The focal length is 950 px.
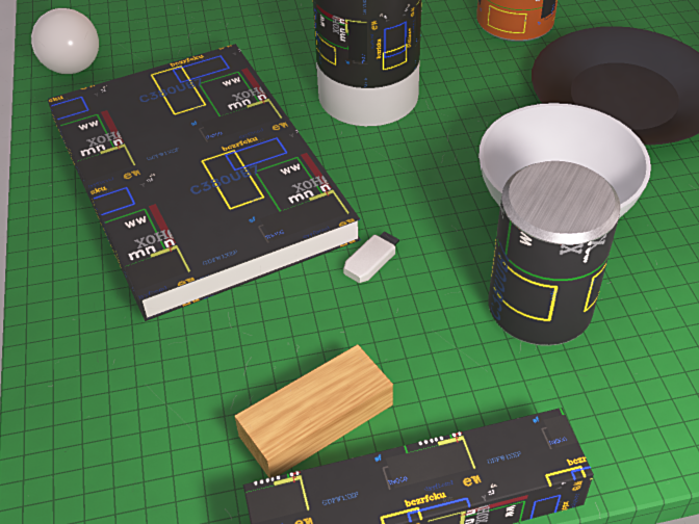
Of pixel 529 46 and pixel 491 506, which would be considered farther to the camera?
pixel 529 46

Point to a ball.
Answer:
(65, 41)

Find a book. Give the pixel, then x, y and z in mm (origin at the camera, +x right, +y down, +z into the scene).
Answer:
(200, 179), at (-115, -64, 734)

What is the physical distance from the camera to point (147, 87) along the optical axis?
81.2 cm

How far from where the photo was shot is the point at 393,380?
632 millimetres

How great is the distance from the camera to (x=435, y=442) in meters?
0.555

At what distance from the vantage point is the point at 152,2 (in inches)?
37.01

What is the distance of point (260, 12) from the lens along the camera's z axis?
0.924 meters

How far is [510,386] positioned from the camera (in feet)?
2.054

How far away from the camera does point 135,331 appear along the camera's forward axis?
2.184 feet

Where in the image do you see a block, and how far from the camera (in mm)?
[314,411], 589 mm

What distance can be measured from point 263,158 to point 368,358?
21.2 cm

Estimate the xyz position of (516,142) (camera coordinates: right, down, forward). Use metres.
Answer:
(0.133, -0.095, 0.750)

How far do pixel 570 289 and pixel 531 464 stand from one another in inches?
4.69

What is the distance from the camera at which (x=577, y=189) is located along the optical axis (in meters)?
0.592

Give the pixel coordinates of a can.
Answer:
(551, 251)

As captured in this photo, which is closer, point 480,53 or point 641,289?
point 641,289

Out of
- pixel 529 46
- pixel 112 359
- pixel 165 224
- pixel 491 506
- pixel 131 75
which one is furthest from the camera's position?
pixel 529 46

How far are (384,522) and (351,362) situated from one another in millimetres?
122

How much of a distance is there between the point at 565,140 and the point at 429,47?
191 millimetres

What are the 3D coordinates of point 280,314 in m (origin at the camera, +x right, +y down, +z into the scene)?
(-0.049, 0.037, 0.672)
